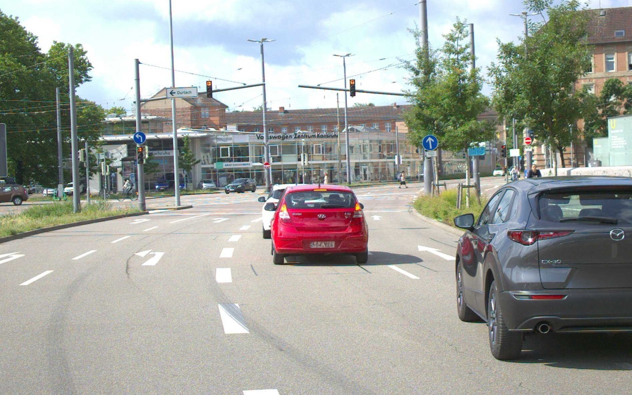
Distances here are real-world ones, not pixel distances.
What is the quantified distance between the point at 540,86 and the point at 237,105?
1308 inches

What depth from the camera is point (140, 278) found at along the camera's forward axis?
18208 mm

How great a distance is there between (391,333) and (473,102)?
24.7 m

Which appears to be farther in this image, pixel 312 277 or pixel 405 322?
pixel 312 277

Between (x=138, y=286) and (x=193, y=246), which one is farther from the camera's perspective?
(x=193, y=246)

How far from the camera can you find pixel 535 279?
28.9ft

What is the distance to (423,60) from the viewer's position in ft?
154

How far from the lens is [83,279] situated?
17957 mm

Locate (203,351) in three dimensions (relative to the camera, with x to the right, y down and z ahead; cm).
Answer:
(-101, 137, 1025)

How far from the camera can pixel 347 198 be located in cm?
2095

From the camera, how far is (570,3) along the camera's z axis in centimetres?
2427

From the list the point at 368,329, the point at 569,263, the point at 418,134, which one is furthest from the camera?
the point at 418,134

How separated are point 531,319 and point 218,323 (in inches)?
179

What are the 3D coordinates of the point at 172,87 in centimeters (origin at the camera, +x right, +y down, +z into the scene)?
(-684, -518, 5432)

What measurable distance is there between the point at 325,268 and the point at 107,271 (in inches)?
148

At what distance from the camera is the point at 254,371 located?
9235mm

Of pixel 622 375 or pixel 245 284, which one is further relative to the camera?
pixel 245 284

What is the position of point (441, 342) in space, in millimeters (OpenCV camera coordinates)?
(1187, 1361, 10798)

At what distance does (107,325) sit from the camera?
40.0ft

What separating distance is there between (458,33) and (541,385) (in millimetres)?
27898

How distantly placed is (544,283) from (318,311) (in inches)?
201

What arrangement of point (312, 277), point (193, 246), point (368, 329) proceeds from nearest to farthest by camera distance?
1. point (368, 329)
2. point (312, 277)
3. point (193, 246)

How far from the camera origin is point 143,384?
8714mm
